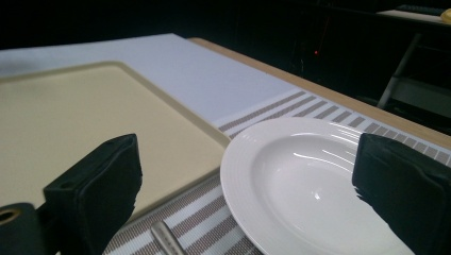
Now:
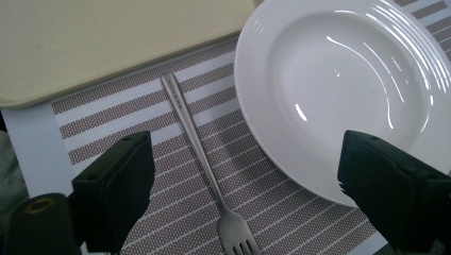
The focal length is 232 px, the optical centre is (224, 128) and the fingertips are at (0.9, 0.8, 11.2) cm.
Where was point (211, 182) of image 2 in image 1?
out of view
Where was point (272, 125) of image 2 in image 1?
[281, 240]
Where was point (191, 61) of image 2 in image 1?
[180, 204]
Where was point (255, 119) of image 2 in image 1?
[261, 237]
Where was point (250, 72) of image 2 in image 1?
[240, 195]
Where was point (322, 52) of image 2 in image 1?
[295, 166]
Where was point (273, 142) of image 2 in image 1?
out of view
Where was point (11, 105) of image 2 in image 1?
out of view
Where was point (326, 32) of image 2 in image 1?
[291, 151]
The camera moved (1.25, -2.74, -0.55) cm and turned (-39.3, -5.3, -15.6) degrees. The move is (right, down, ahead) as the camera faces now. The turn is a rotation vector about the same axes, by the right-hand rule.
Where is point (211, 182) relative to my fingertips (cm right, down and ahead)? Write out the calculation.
Match in image 1: out of view, so can't triangulate
Estimated depth ≈ 19.0 cm
Right of the camera = (x - centre x) · depth / focal length = (211 - 224) · 19.0 / 232 = -1.1 cm
Down from the camera = (y - centre y) · depth / focal length = (182 - 128) · 19.0 / 232 = 4.4 cm
Offset = (right, down, depth) - fingertips = (-1.1, 4.4, 19.0) - (0.9, 0.8, 11.2) = (-2.0, 3.6, 7.8) cm
Would the fingertips close on that exact spot? no
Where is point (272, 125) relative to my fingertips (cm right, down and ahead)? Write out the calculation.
Match in image 1: (281, 240)
Lens distortion: small
Corrected for the turn = (281, 240) rotated by (39.3, 5.3, 15.6) degrees = (289, 88)
Shift in y = 88 - 125 = -37 px
Pixels from centre = 88 - 128 = -40 px
Depth = (focal length · move down - pixels from centre · move ahead) / shift = (232 · (-2.74) - (-40) · (-0.55)) / (-37) = (-635.68 - 22) / (-37) = -657.68 / (-37) = 17.8 cm
Right of the camera = (x - centre x) · depth / focal length = (272 - 224) · 17.8 / 232 = 3.7 cm
Down from the camera = (y - centre y) · depth / focal length = (125 - 128) · 17.8 / 232 = -0.2 cm
Offset = (right, down, depth) - fingertips = (3.7, -0.2, 17.8) - (0.9, 0.8, 11.2) = (2.8, -1.0, 6.6) cm
Would the fingertips close on that exact spot? no
